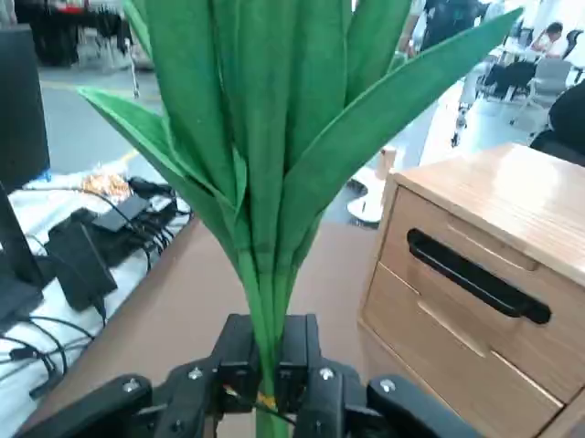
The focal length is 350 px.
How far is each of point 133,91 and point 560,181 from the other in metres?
5.31

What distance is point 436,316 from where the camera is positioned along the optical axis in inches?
21.22

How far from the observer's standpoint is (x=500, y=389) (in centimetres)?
47.6

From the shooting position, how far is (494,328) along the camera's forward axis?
462mm

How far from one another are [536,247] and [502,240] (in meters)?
0.04

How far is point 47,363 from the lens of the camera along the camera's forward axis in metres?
0.57

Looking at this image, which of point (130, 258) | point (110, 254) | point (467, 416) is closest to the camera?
point (467, 416)

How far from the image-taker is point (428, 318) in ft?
1.81

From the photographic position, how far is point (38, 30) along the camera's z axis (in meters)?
5.37

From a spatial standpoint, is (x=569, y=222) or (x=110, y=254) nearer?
(x=569, y=222)

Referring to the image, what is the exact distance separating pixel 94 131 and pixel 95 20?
3432 millimetres

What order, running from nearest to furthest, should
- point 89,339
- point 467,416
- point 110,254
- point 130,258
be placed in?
point 467,416, point 89,339, point 110,254, point 130,258

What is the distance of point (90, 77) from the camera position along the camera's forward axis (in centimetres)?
528.9

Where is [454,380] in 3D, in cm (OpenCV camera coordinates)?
(24.5, 24.2, 53.8)

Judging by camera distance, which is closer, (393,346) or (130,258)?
(393,346)

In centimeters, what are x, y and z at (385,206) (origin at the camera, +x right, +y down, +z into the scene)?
(14.4, -2.6, 56.6)

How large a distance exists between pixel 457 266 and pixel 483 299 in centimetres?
5.4

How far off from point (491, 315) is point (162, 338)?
1.748ft

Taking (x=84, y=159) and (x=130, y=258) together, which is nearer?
(x=130, y=258)

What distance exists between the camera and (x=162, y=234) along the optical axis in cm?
88.0

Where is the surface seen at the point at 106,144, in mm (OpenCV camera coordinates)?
(-1778, -738, 3307)

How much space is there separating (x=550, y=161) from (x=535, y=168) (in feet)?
0.22

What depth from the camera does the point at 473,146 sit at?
418.7 centimetres
